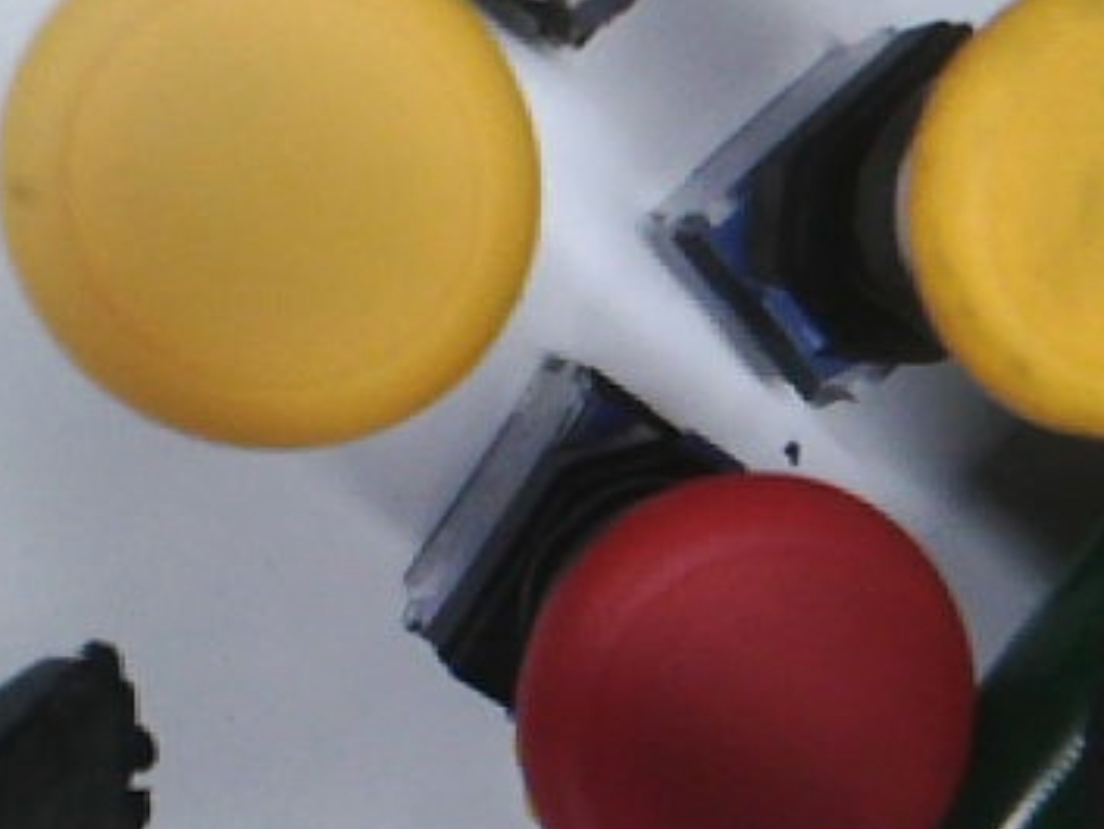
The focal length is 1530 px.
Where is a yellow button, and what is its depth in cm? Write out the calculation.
Location: (273, 170)
Edge pixels: (1, 181), (536, 181)
Size in the image = 536 - 1 = 535 px
Actual size: about 3.7 cm
Distance from the camera = focal length * actual size / size in the image = 1530 * 3.7 / 535 = 10.6 cm
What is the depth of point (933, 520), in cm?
20.7
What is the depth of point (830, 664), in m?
0.123
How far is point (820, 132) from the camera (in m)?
0.165
